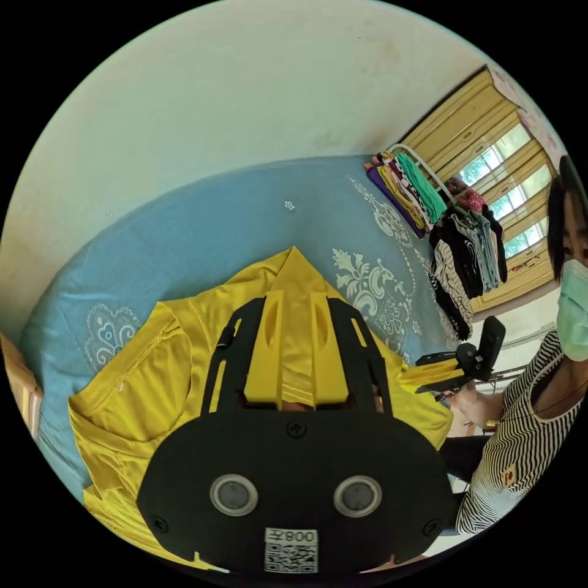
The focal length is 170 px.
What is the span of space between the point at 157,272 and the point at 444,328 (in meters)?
0.885

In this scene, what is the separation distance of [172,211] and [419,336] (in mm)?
686

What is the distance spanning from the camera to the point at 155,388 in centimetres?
16.2

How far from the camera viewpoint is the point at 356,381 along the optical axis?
66 millimetres

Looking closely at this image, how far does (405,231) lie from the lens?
632mm

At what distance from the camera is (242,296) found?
0.248m

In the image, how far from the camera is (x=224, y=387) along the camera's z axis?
6.4cm

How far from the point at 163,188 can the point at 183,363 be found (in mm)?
348

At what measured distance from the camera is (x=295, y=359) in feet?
0.836

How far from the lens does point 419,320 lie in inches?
18.00

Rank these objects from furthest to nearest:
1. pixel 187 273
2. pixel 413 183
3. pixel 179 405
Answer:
pixel 413 183
pixel 187 273
pixel 179 405

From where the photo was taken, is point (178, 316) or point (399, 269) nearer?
point (178, 316)

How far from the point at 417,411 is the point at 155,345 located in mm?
583

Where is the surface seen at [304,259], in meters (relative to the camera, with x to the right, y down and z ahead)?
(0.017, -0.073, 0.318)

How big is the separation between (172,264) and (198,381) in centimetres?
17.7

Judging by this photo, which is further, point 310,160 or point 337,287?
point 310,160

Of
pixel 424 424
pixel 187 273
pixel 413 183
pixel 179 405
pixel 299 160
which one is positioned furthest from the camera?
pixel 413 183

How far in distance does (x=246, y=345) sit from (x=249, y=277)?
19.5cm

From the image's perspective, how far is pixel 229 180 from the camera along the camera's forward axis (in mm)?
323

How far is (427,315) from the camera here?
490mm

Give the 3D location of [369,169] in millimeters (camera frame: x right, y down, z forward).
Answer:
(371, -646, 678)

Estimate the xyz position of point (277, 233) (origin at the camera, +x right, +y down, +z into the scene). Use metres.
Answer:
(-0.035, -0.128, 0.323)

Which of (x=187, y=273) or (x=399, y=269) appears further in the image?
(x=399, y=269)
